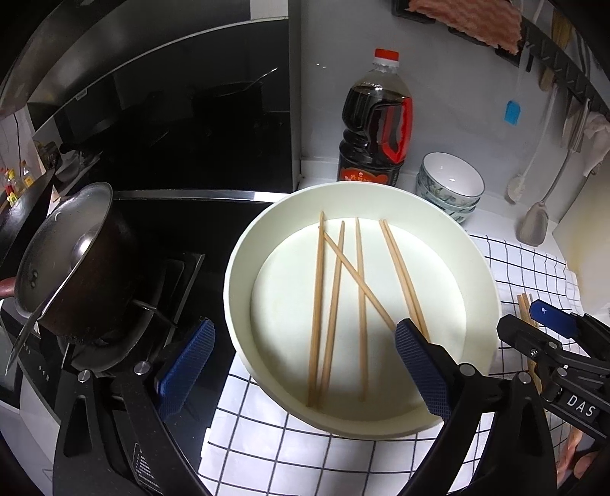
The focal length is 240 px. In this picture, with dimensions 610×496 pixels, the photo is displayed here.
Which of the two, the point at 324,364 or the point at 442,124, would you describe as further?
the point at 442,124

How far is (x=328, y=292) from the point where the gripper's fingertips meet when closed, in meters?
0.133

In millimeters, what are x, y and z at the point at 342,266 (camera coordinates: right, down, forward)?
(46, 14, 282)

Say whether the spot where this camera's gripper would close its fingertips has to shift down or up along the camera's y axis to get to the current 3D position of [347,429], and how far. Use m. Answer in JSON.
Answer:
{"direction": "down", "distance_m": 0.091}

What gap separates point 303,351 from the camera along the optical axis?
0.717ft

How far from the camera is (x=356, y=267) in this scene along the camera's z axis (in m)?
0.281

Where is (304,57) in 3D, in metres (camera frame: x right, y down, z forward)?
(-0.001, -0.309, 0.270)

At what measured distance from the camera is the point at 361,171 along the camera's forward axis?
30.6cm

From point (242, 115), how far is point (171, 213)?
0.226 m

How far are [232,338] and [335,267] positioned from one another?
152 millimetres

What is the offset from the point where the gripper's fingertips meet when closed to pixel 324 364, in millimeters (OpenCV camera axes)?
(19, 71, 79)

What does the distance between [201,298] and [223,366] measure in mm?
98

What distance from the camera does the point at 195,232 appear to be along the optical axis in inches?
13.92

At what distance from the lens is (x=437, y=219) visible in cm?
27.4

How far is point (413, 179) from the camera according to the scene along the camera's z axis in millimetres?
385

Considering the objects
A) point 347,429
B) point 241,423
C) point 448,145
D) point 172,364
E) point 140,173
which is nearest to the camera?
point 172,364

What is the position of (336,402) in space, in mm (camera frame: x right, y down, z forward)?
(29, 137, 186)

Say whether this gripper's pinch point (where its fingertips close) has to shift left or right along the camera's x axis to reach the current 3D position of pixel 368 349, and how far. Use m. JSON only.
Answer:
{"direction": "right", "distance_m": 0.065}

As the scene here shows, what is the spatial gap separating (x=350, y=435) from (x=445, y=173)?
1.306 feet

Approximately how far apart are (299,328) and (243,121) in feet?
0.952

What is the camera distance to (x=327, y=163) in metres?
0.413

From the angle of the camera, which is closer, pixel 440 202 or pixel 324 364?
pixel 324 364

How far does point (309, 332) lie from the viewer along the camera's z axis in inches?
9.12

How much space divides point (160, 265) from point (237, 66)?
279 millimetres

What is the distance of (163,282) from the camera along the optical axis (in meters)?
0.239

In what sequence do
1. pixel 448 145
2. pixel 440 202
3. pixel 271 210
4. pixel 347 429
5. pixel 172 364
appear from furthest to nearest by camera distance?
pixel 448 145, pixel 440 202, pixel 271 210, pixel 347 429, pixel 172 364

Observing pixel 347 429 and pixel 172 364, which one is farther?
pixel 347 429
